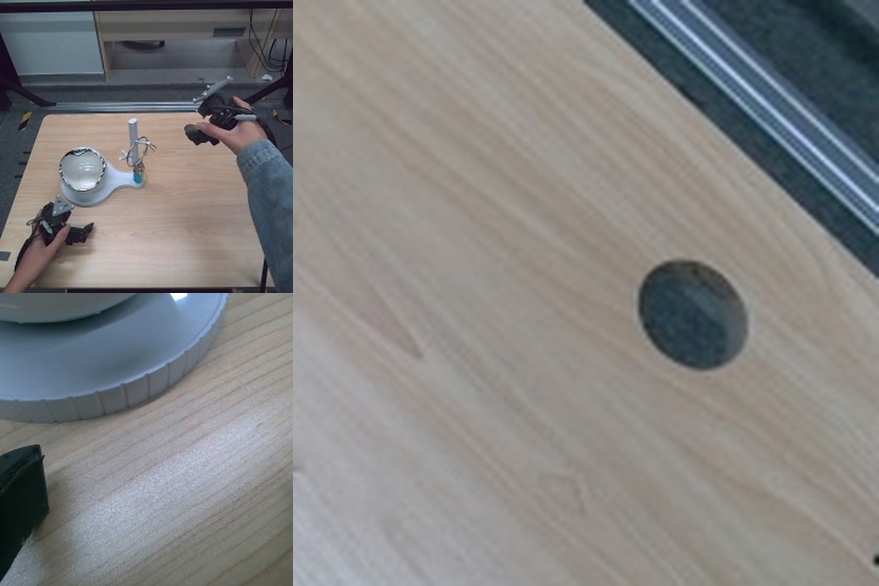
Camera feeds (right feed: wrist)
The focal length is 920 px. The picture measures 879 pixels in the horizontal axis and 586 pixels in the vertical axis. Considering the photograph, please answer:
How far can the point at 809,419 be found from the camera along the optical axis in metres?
0.397

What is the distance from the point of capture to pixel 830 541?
378 millimetres

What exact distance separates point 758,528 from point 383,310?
16.8cm

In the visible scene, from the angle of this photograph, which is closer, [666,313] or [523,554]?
[523,554]

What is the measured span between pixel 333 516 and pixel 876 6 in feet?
4.417

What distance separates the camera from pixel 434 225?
36.5cm

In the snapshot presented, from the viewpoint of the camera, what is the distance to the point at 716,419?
0.380m

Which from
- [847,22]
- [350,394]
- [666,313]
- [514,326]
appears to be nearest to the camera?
[350,394]

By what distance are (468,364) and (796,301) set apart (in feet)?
0.505

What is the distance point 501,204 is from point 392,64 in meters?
0.078

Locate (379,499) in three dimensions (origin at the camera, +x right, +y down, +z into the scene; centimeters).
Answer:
(-7.3, 7.3, 31.4)

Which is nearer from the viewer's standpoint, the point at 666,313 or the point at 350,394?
the point at 350,394

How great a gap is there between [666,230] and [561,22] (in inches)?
4.36

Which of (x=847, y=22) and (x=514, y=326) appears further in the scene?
(x=847, y=22)

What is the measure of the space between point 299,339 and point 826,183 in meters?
1.045

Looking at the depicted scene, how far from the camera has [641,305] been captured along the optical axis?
388 mm

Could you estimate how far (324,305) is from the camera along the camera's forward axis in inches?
13.13

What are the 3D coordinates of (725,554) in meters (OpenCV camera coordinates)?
(0.051, 0.099, 0.358)

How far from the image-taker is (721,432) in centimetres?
37.9

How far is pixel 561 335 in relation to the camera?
36.8cm

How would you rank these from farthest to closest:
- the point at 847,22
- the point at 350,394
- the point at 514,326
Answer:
the point at 847,22, the point at 514,326, the point at 350,394

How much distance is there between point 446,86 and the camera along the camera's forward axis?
0.394 meters

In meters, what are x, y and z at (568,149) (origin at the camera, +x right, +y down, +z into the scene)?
(-0.009, -0.062, 0.406)
